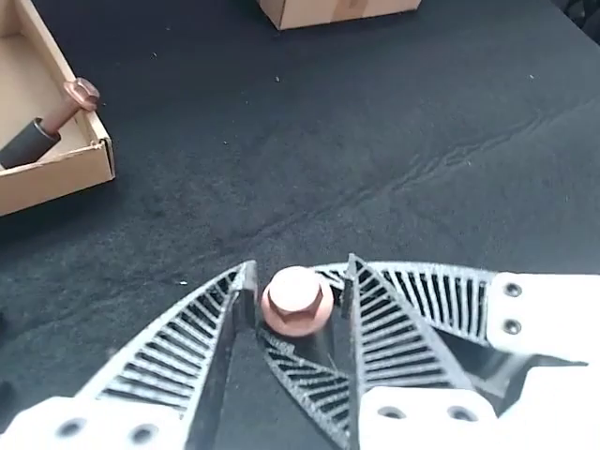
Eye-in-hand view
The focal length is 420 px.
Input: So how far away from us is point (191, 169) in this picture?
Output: 25.9 cm
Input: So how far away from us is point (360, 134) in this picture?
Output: 29.4 cm
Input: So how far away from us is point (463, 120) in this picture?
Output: 31.9 cm
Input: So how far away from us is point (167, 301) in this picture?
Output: 22.5 cm
